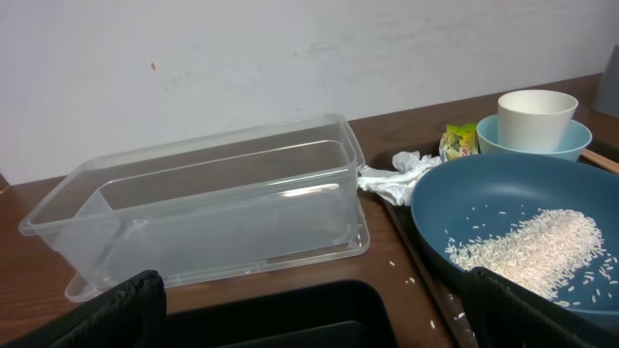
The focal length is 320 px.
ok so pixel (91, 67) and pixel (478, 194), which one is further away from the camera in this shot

pixel (91, 67)

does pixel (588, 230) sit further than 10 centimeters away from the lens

yes

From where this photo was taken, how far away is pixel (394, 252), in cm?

about 32 centimeters

